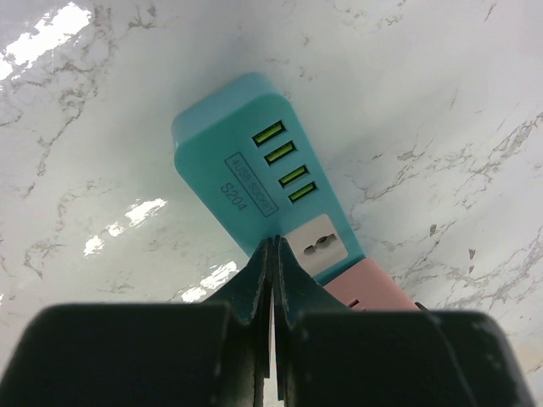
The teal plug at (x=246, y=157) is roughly five centimetres across.
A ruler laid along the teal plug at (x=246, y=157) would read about eleven centimetres.
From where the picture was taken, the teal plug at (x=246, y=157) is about thirteen centimetres away.
